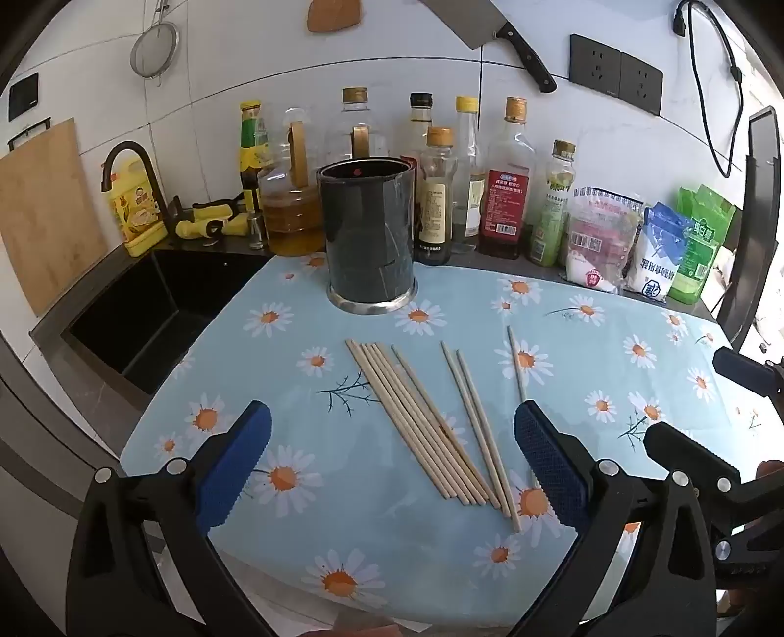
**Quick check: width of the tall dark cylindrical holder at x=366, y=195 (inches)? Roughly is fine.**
4 inches

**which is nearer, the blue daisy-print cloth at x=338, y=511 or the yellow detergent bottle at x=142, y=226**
the blue daisy-print cloth

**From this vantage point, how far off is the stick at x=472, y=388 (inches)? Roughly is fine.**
11 inches

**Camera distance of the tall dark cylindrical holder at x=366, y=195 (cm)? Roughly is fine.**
27 centimeters

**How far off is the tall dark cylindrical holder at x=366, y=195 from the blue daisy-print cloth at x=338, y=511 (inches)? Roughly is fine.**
11 inches

